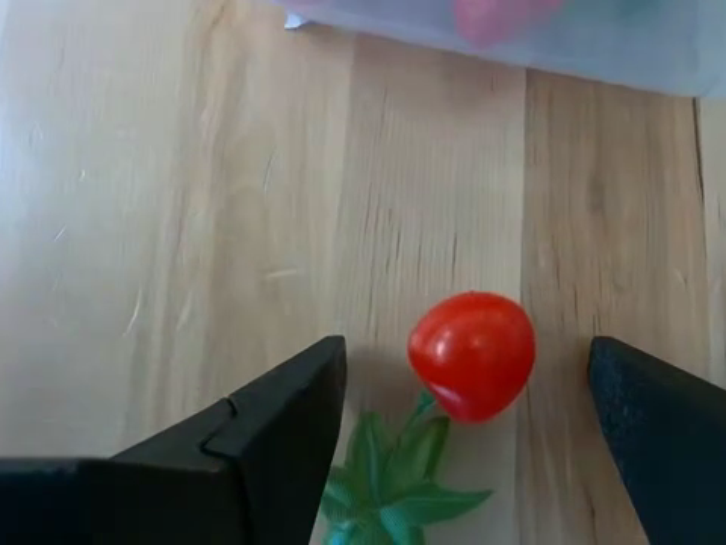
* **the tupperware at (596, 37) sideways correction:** 3.2 cm to the right
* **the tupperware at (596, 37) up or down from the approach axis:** up
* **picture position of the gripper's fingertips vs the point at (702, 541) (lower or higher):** higher
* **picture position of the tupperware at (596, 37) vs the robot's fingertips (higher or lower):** higher
